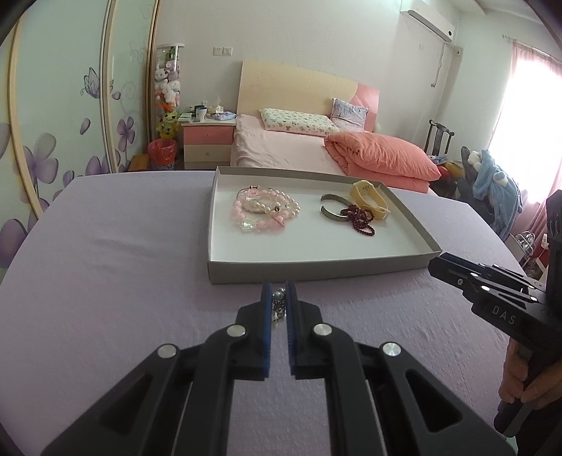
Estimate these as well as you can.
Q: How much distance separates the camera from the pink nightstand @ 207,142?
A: 175.8 cm
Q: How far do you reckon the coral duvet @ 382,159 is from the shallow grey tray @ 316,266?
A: 115.0 cm
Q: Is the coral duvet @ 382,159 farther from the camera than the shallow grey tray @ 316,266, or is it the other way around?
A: the coral duvet
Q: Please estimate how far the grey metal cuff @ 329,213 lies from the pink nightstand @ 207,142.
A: 173.7 cm
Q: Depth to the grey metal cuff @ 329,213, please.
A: 34.1 cm
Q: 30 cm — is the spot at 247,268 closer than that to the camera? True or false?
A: true
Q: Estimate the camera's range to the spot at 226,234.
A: 27.6 cm
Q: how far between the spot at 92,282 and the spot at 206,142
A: 181.6 cm
